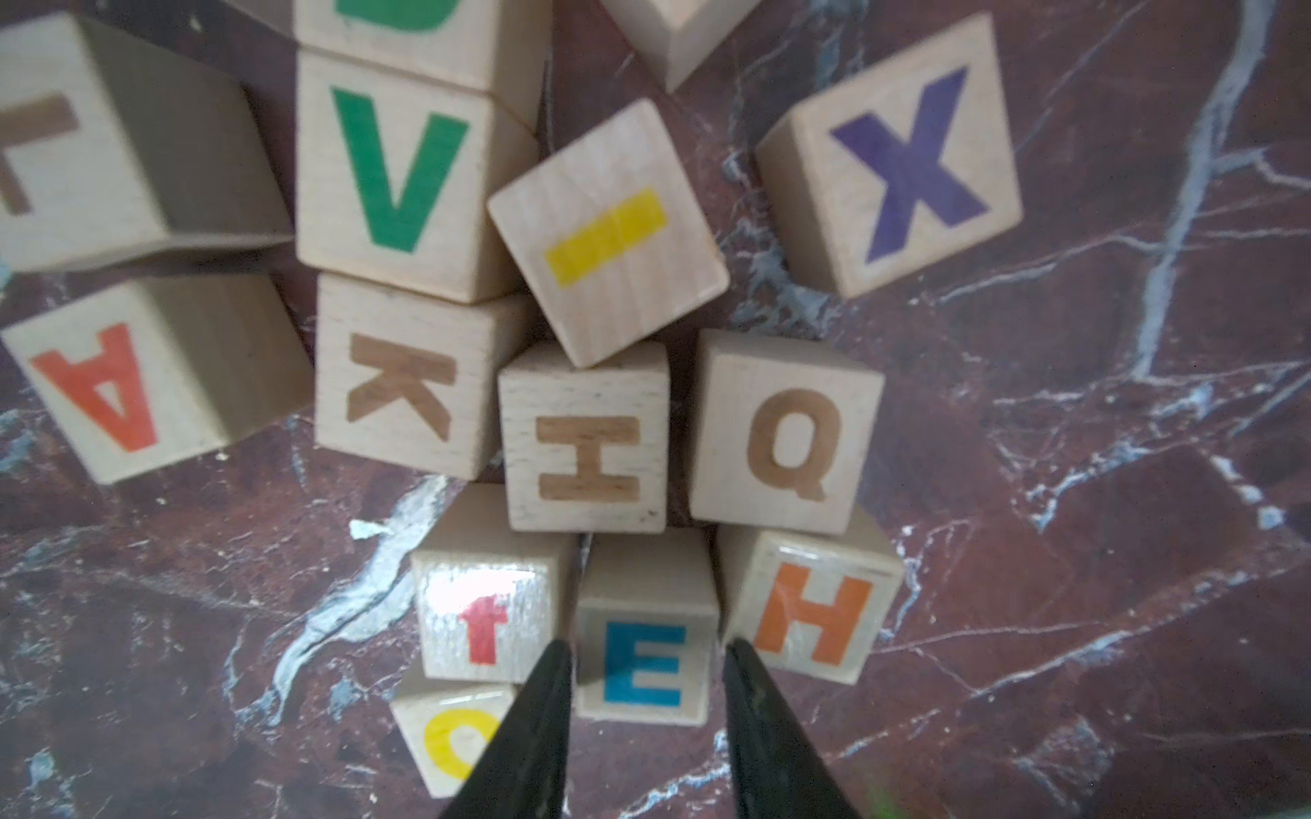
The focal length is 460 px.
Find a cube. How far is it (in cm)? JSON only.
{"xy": [885, 160], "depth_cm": 7.0}
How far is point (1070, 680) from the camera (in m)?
0.133
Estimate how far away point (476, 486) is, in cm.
11.4
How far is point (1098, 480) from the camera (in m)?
0.116
